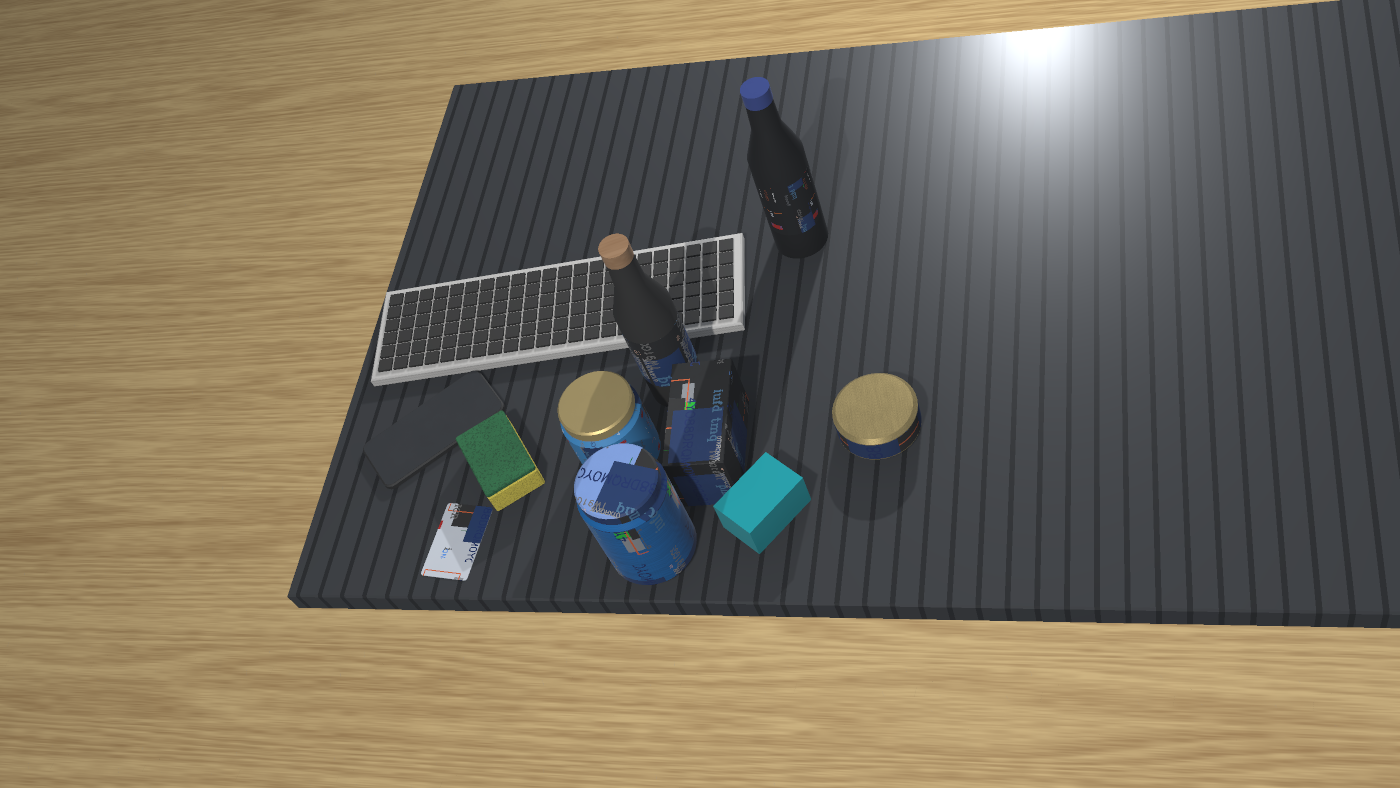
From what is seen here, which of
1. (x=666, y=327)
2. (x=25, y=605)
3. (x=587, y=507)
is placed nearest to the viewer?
(x=587, y=507)

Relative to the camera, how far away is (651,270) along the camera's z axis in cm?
165.9

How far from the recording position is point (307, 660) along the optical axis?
244.2 cm

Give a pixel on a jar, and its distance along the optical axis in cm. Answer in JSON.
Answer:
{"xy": [635, 514], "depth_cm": 134.4}

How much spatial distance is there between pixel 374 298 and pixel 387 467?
1.338 m

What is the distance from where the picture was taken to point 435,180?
1860 millimetres

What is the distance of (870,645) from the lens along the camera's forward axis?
2.195m

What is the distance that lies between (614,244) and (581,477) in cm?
22.1

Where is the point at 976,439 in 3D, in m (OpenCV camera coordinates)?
(0.270, 0.044, 1.442)

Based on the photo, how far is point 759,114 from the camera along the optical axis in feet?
4.840

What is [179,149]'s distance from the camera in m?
3.312

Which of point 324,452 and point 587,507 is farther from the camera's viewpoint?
point 324,452

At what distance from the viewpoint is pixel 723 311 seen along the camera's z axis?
159.4 cm

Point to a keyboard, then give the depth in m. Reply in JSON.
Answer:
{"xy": [550, 311], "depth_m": 1.660}

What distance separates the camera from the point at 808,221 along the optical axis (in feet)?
5.214

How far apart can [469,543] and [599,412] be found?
0.682 feet

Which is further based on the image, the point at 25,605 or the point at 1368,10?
the point at 25,605

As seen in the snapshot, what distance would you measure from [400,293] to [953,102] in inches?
26.80

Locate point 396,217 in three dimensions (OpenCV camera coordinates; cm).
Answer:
(-61.5, -35.8, 299.8)
